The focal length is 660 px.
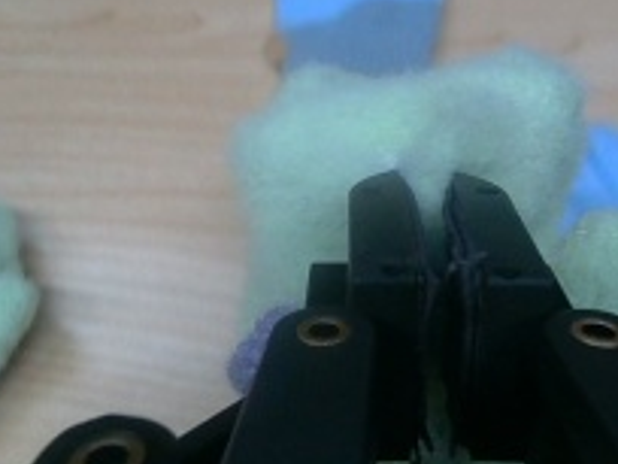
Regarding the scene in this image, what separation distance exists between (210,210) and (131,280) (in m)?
0.04

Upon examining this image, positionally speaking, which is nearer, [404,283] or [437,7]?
[404,283]

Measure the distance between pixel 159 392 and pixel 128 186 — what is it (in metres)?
0.08

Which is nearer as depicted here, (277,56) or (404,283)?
(404,283)

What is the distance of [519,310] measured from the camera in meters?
0.07

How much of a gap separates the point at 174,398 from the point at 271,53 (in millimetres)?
152

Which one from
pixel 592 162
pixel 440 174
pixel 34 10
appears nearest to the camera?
pixel 440 174

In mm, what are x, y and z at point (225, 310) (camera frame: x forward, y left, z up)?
(214, 26, -25)

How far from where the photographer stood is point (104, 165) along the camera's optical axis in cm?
25.2

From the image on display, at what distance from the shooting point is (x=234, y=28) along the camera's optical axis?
0.29 metres

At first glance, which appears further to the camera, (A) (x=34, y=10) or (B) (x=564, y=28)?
(A) (x=34, y=10)

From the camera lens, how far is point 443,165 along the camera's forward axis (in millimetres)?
92

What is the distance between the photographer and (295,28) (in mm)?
275

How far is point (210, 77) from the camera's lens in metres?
0.28

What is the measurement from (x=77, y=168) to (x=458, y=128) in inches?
7.66

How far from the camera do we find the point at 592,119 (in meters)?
0.25

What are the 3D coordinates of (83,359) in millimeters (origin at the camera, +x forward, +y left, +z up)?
(209, 69, -39)

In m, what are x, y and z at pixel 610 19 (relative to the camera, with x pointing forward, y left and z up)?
(0.279, -0.134, 0.094)

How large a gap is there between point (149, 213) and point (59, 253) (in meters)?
0.03

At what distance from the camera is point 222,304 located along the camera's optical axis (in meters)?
0.22

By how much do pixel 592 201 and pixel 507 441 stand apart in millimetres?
163

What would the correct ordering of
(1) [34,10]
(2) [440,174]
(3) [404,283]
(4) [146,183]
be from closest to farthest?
(3) [404,283] → (2) [440,174] → (4) [146,183] → (1) [34,10]

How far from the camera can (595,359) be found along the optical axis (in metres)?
0.06
